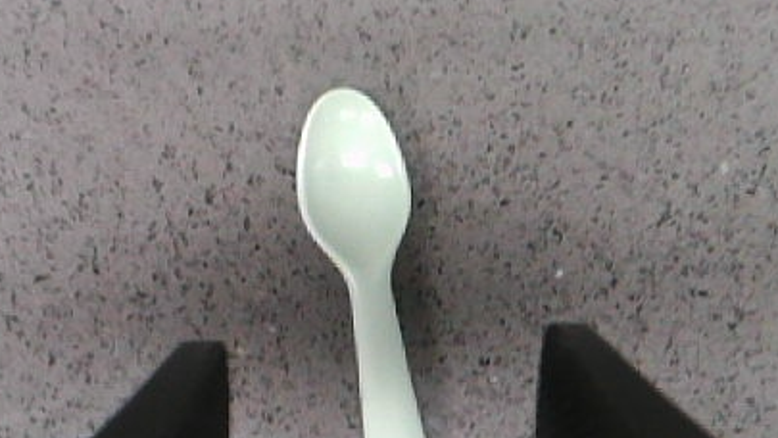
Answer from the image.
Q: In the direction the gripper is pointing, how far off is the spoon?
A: 15.6 centimetres
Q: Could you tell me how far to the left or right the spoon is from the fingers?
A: left: 0.6 centimetres
